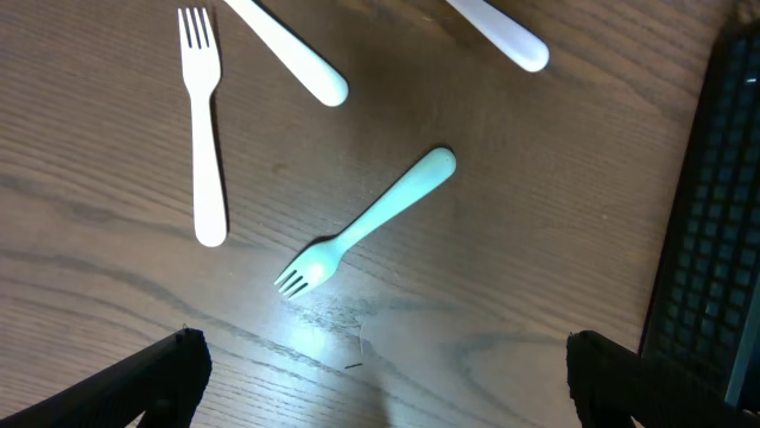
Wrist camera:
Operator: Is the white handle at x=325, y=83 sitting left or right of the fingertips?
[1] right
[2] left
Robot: 2
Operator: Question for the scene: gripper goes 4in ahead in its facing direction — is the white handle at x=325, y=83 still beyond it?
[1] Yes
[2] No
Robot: 1
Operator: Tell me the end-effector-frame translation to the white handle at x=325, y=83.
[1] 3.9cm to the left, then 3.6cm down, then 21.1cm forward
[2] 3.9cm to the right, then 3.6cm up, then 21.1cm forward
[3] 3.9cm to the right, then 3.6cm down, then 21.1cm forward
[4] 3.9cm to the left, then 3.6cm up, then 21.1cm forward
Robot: 4
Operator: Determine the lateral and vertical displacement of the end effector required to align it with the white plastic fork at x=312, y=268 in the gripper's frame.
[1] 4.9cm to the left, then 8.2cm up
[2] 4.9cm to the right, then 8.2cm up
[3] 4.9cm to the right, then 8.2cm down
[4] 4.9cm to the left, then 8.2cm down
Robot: 4
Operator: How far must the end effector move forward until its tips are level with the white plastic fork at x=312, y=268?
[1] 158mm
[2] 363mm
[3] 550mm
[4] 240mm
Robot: 1
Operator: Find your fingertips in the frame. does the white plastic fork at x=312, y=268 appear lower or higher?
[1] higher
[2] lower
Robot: 1
